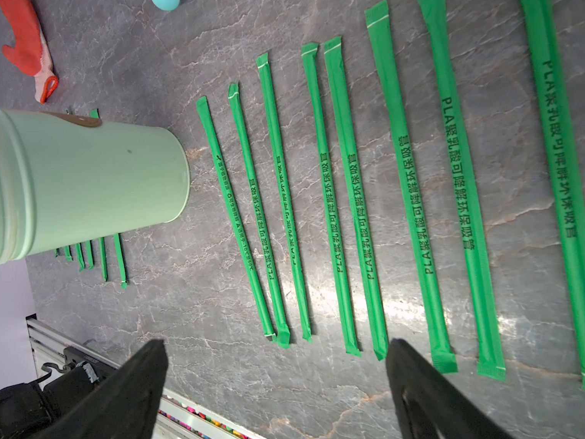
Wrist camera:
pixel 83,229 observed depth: 0.199 m.
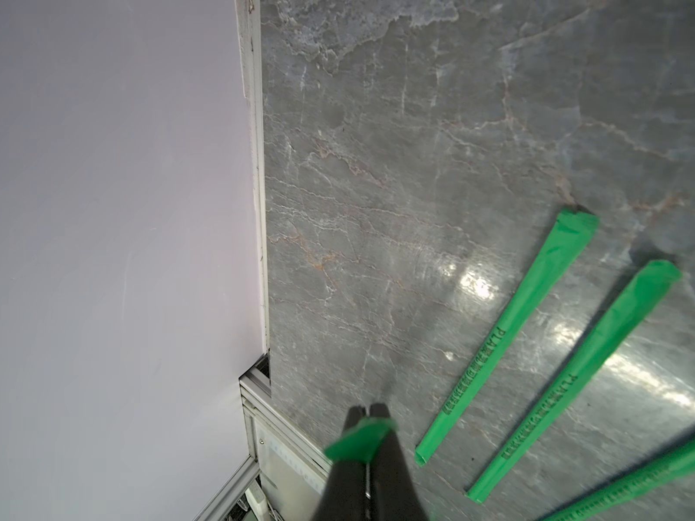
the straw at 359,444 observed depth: 0.076 m.
